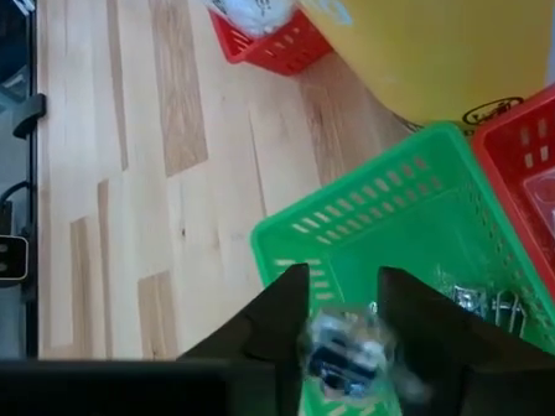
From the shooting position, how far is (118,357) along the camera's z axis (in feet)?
1.094

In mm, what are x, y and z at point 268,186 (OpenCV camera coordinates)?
(-6, -15, 281)

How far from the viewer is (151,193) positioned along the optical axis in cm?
34.3

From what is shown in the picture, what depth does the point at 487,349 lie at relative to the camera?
6.0 centimetres

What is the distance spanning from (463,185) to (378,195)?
0.041 meters

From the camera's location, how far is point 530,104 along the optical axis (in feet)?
0.486

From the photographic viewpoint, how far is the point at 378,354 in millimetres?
77

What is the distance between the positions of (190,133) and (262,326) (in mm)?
281

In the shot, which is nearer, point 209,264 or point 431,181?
point 431,181

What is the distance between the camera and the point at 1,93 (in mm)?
1259

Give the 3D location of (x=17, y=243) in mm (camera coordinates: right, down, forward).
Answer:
(-251, 34, 406)

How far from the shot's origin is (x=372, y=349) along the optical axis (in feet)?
0.253

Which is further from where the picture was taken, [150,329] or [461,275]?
[150,329]

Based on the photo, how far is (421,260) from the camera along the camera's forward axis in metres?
0.213

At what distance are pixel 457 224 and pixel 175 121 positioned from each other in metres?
0.239

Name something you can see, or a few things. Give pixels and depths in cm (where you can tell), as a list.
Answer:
- small clear-bagged toiletry [340, 354]
- green basket [405, 221]: 22.1 cm

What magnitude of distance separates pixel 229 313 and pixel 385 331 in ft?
0.688

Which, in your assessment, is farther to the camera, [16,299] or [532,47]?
[16,299]
